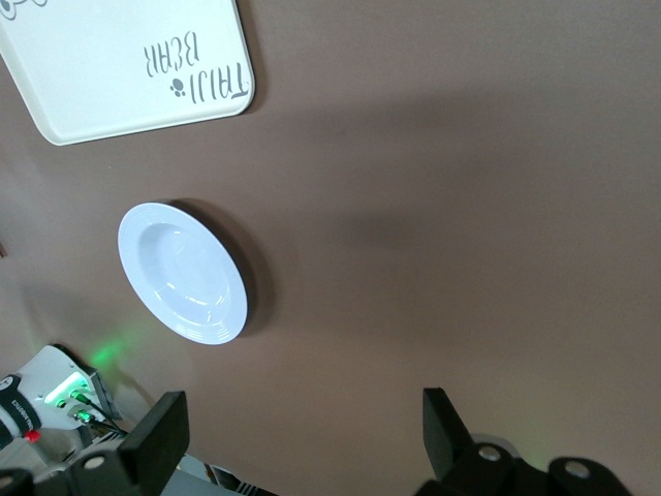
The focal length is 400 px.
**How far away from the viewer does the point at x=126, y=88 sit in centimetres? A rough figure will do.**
About 47 cm.

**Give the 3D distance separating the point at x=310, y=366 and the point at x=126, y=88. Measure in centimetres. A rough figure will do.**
About 42 cm.

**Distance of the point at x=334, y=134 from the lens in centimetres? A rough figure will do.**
About 39 cm.

